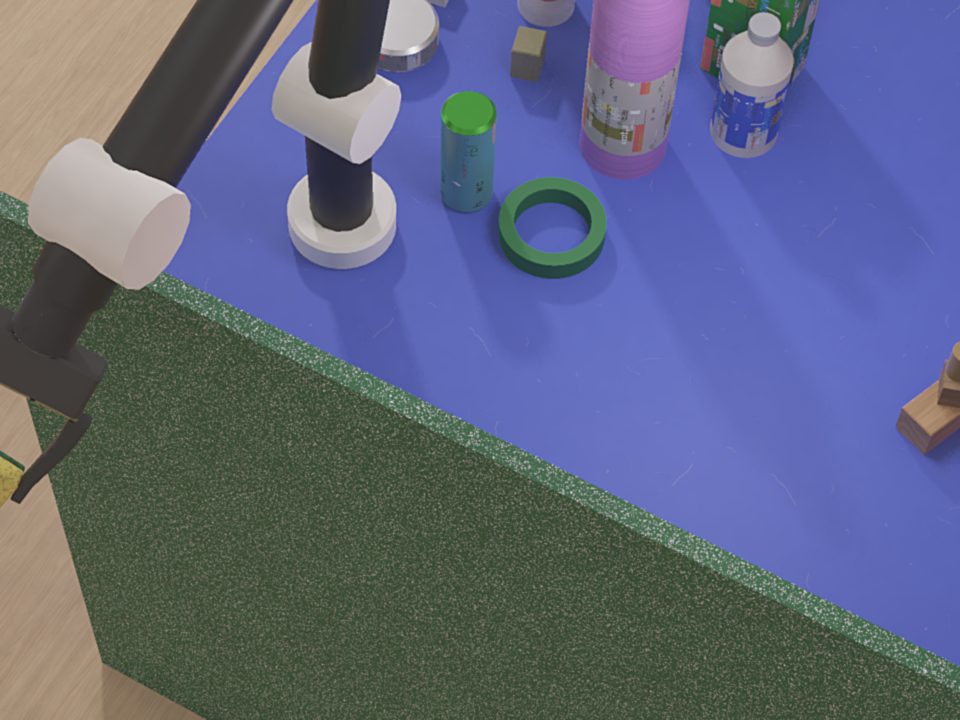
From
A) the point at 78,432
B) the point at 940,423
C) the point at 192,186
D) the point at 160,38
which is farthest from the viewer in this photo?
the point at 160,38

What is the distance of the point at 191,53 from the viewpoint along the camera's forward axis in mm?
1701

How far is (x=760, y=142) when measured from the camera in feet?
7.516

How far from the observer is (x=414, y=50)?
2.330m

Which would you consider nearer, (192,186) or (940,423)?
(940,423)

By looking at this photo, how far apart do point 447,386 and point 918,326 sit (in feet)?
1.506

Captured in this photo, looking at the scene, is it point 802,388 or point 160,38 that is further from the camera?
point 160,38

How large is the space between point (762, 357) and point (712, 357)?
0.157 feet

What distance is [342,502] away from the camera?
202.3 cm

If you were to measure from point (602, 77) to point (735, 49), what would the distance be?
0.459 ft

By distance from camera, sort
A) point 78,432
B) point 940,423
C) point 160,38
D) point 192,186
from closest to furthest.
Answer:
point 78,432
point 940,423
point 192,186
point 160,38

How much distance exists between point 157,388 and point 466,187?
0.384 meters

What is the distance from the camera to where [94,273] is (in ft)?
5.498

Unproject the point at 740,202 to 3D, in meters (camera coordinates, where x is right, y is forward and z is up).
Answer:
(0.259, 2.280, 0.157)

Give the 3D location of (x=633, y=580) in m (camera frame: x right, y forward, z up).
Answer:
(0.124, 1.849, -0.178)

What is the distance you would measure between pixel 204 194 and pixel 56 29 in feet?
3.529

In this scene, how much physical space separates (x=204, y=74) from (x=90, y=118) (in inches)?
59.57

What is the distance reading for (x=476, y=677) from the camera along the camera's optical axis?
7.150 feet

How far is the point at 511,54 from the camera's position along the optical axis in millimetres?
2323

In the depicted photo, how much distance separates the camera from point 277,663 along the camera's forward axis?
243.3 cm

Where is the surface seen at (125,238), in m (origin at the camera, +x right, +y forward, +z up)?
(-0.252, 1.633, 0.086)

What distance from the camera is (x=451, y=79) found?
235.3cm

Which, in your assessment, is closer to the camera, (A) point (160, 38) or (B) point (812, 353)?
(B) point (812, 353)
